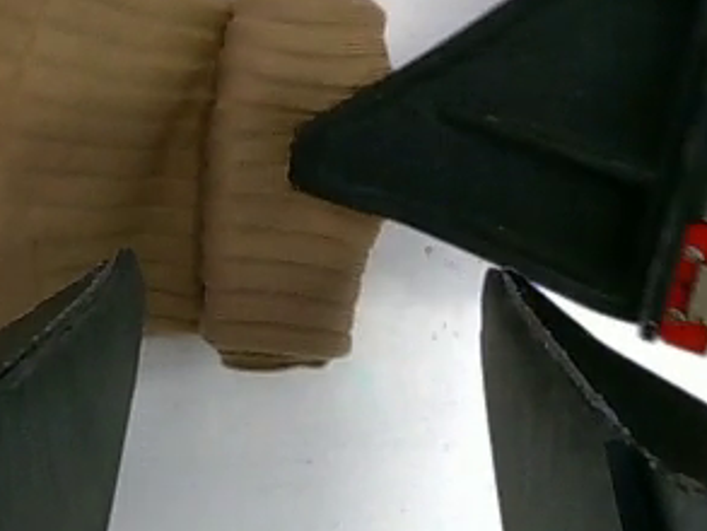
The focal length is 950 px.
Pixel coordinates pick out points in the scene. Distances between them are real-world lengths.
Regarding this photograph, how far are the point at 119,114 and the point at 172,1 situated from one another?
0.090 ft

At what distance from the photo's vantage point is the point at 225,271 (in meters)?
0.200

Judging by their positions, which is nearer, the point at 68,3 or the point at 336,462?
the point at 68,3

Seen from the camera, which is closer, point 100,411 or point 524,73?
point 100,411

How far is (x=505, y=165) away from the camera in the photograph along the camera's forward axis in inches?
6.73

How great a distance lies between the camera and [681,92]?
14.6 centimetres

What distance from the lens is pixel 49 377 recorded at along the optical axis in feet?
0.343

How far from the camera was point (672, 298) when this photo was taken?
14.6 centimetres

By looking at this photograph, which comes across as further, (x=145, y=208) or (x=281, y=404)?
(x=281, y=404)

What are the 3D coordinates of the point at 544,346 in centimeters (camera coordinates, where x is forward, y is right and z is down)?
(10.9, 2.2, 0.9)

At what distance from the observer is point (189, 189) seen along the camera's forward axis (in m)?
0.209

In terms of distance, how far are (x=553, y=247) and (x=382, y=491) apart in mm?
113

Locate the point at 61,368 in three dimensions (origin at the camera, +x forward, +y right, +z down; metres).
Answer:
(0.109, -0.033, 0.012)

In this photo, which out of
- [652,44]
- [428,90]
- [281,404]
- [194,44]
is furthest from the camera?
[281,404]

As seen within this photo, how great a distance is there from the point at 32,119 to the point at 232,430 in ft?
0.289

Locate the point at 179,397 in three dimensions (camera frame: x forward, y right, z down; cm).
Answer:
(22.1, -4.0, 3.0)

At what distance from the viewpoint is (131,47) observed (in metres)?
0.195

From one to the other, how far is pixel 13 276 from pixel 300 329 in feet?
0.197

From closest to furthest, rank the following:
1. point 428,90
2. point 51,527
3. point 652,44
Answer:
point 51,527 → point 652,44 → point 428,90

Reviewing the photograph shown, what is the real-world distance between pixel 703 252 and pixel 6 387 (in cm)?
10.0

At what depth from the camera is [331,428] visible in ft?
0.803

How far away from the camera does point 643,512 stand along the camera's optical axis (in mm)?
71

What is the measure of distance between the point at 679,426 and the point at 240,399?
154mm
